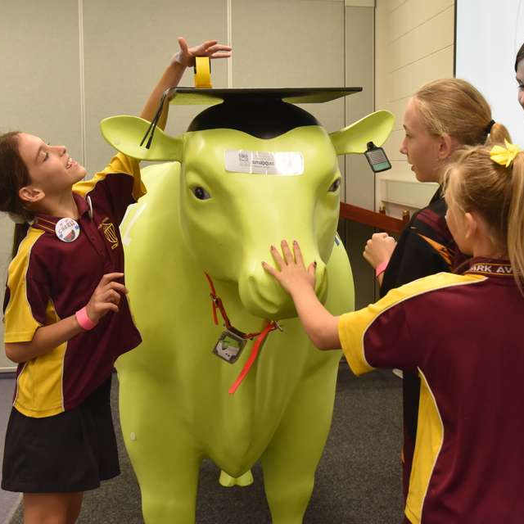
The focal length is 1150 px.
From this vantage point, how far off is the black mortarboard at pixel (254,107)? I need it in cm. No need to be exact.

256 cm

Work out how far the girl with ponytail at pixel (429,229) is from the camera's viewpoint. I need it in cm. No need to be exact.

249 cm

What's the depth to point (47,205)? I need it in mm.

2727 mm

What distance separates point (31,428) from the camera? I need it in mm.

2699 mm

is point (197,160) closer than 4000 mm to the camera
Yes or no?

Yes

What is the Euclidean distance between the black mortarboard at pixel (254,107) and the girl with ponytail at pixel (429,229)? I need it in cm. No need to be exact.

48 cm

